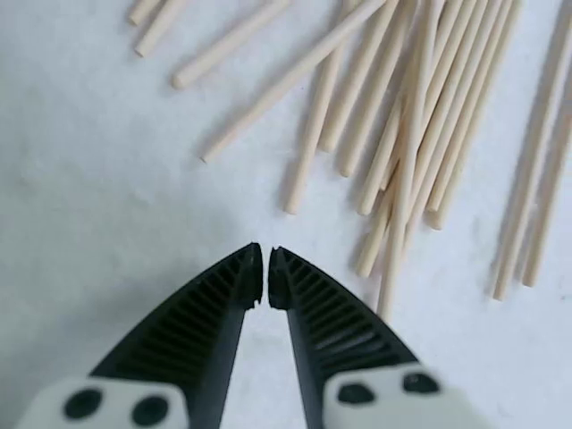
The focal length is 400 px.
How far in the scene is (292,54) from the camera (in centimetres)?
16.2

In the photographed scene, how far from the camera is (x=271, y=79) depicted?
0.522 feet

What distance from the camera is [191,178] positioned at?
14.8cm

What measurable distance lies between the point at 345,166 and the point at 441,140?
4.9cm

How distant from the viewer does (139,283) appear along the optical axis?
142 mm

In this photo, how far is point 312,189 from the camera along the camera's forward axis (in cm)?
16.4

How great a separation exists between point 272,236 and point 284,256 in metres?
0.030

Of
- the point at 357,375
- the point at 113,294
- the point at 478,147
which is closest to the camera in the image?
the point at 357,375

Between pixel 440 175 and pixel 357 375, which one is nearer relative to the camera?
pixel 357 375

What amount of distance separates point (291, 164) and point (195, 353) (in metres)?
0.090

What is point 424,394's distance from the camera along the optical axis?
0.076m

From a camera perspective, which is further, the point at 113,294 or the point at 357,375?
the point at 113,294

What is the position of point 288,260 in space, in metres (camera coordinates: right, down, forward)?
(0.002, 0.016, 0.127)

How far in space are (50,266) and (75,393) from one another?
0.236 feet

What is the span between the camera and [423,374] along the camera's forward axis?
80 mm

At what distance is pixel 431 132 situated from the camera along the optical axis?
0.177 m

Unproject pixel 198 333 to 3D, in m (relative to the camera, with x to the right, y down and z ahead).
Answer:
(-0.019, 0.029, 0.095)

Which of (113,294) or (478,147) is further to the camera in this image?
(478,147)

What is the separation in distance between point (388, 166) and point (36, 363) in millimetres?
148

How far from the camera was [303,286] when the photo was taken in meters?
0.112

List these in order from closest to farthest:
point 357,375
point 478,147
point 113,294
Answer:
1. point 357,375
2. point 113,294
3. point 478,147

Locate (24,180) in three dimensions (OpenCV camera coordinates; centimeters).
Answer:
(-8.3, -0.9, 13.2)

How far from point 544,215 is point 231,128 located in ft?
0.515
